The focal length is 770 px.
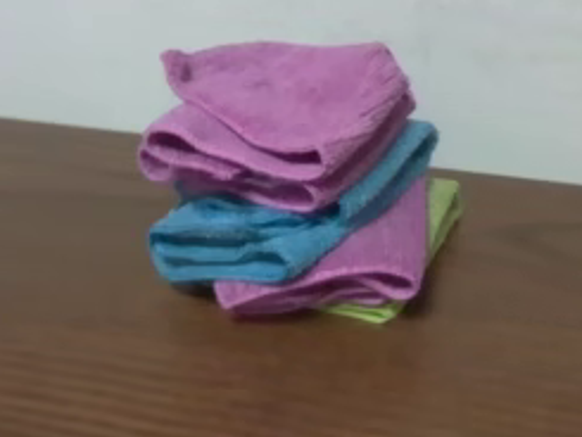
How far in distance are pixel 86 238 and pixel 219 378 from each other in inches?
7.29

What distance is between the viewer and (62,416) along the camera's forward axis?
384 millimetres

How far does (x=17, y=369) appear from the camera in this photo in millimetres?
420

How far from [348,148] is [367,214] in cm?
4.9

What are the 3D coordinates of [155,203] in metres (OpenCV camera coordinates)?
(-0.092, -0.010, 0.592)

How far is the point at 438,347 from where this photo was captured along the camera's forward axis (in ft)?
1.341

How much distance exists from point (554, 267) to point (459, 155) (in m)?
0.190

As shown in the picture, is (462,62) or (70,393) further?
(462,62)

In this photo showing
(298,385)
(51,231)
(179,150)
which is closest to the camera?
(298,385)

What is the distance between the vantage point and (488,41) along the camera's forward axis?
1.985 feet

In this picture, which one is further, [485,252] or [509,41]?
[509,41]

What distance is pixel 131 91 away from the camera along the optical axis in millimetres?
740

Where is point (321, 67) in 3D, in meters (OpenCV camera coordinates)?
(0.020, -0.086, 0.460)

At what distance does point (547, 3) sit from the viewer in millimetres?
578

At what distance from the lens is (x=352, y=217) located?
1.375ft

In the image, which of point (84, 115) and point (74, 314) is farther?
point (84, 115)

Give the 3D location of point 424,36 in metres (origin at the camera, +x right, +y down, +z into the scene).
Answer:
(0.107, -0.145, 0.623)

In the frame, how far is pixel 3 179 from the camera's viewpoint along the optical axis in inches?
25.24

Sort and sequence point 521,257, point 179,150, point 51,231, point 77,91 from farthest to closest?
point 77,91 → point 51,231 → point 521,257 → point 179,150

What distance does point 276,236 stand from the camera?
0.412 m

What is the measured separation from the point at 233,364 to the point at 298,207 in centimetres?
8.7

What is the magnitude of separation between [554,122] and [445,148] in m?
0.094

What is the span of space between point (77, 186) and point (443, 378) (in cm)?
34.5
